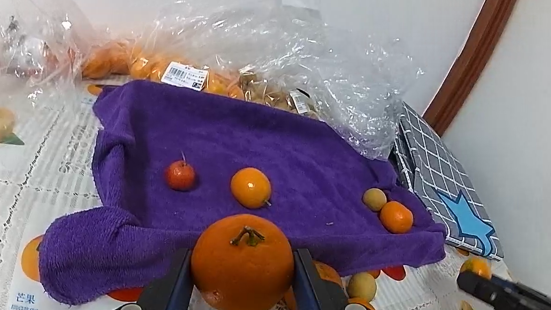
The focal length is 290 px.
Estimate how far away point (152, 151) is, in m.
0.25
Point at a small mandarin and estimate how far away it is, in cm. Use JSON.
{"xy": [396, 216], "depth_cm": 27.5}
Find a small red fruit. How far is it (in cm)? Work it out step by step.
Position in the image: (180, 174)
Opposite edges: (165, 175), (196, 175)
Size in the image = 196 - 165 = 31 px
Physical size: about 2.4 cm
Distance from the camera = focal length * physical size / size in the image = 290 * 2.4 / 31 = 22.5 cm
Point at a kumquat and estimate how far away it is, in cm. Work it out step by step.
Position in the image: (251, 187)
Opposite edges: (236, 172), (265, 203)
Size in the image = sqrt((265 - 236)^2 + (203 - 172)^2) = 42 px
Physical size: about 3.4 cm
Distance from the camera = focal length * physical size / size in the image = 290 * 3.4 / 42 = 23.5 cm
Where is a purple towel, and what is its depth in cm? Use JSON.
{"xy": [246, 148], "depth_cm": 31.6}
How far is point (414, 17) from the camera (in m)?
0.46
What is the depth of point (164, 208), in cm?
20.7
